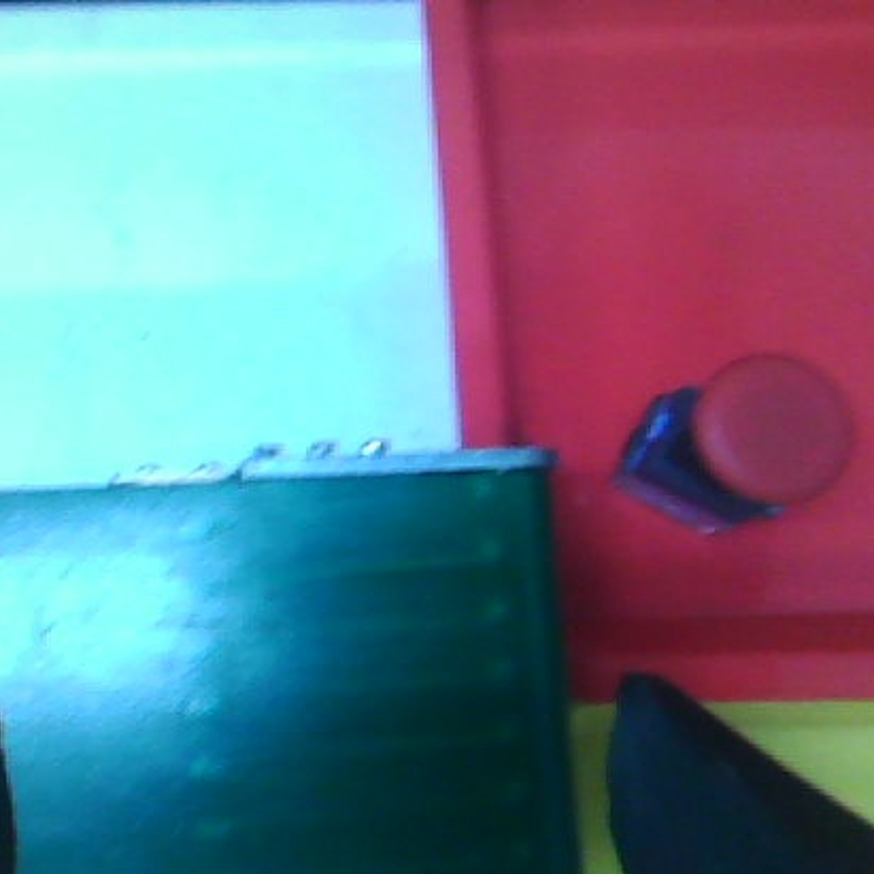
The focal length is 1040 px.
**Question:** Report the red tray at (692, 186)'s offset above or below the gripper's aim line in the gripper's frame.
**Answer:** The gripper should go 4 cm up.

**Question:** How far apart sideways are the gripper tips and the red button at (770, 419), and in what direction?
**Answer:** I'd say 11 cm to the right.

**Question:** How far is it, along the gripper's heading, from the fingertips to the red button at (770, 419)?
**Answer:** Estimated 15 cm.

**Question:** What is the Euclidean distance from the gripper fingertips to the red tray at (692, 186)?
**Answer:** Estimated at 29 cm.

